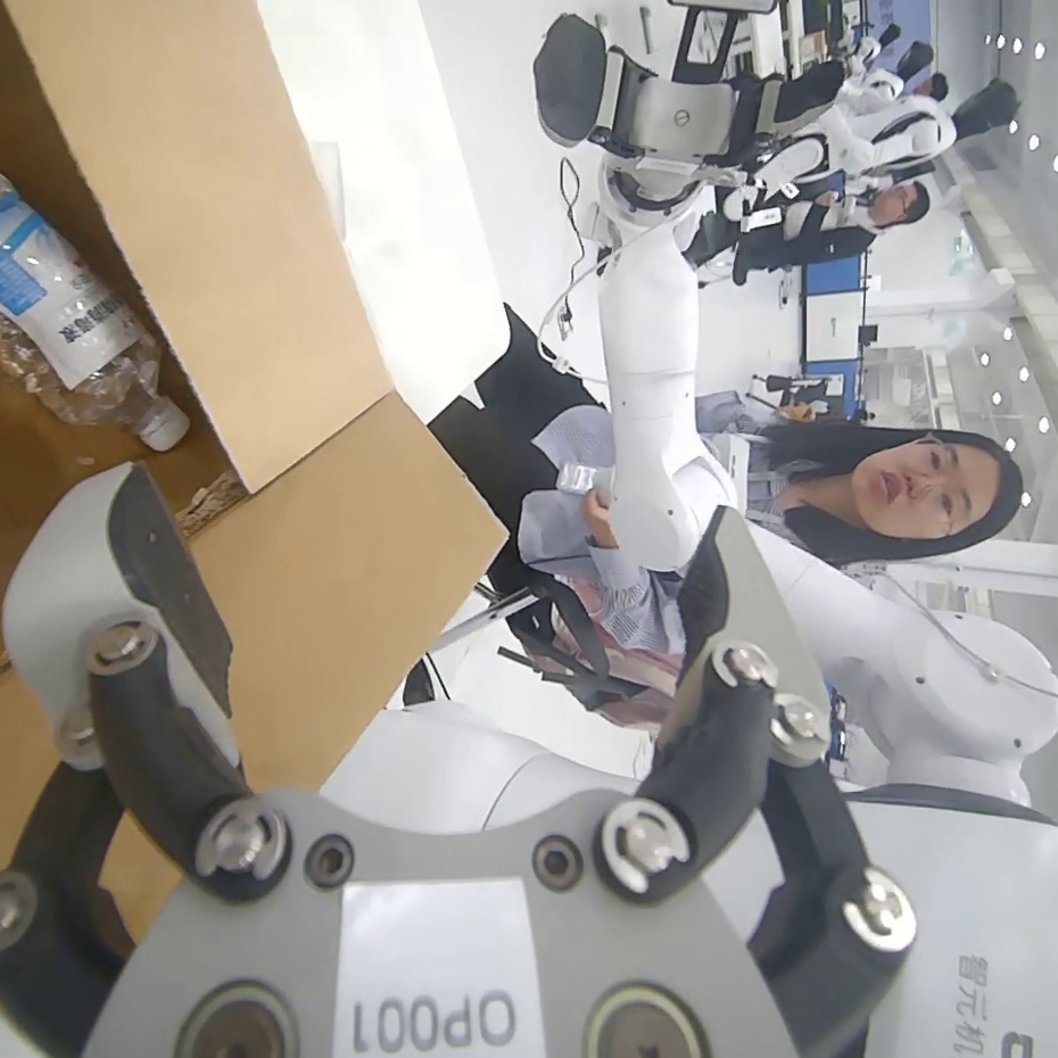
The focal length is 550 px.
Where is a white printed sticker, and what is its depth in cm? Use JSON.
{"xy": [435, 965], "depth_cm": 5.1}
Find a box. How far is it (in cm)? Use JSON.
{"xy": [81, 42], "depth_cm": 18.0}
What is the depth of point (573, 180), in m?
2.294
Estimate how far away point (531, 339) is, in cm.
106.4
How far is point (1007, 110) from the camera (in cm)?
214.6
